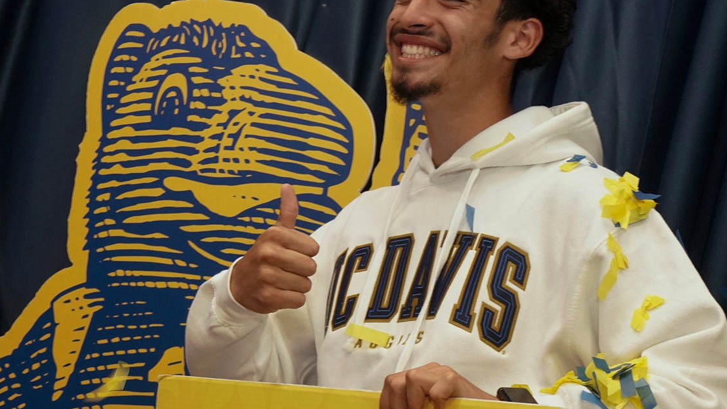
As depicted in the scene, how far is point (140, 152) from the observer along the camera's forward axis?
1972 millimetres

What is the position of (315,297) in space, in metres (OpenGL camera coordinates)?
(-0.07, -0.13, -1.58)

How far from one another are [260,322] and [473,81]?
18.3 inches

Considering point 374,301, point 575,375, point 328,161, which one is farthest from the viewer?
point 328,161

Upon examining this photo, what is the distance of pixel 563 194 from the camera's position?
1404 mm

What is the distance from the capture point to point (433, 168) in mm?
1568

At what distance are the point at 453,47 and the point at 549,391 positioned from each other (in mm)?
582

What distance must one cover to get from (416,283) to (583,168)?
0.26 meters

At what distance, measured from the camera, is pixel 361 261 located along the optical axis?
1532mm

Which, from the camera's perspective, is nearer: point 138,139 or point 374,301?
point 374,301

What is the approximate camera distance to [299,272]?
4.42 ft

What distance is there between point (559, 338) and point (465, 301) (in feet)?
0.40

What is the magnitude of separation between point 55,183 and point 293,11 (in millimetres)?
536

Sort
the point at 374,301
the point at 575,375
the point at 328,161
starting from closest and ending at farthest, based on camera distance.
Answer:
the point at 575,375 → the point at 374,301 → the point at 328,161

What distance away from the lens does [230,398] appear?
1.25 meters

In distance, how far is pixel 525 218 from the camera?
55.2 inches

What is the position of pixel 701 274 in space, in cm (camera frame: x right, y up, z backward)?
(48, -10, -162)

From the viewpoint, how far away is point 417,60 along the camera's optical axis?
1.60m

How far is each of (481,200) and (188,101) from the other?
0.70 meters

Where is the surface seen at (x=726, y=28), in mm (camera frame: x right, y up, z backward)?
(533, 258, -1680)

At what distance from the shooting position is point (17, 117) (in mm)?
2088

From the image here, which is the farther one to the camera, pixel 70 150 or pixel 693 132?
pixel 70 150

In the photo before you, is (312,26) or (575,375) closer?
(575,375)
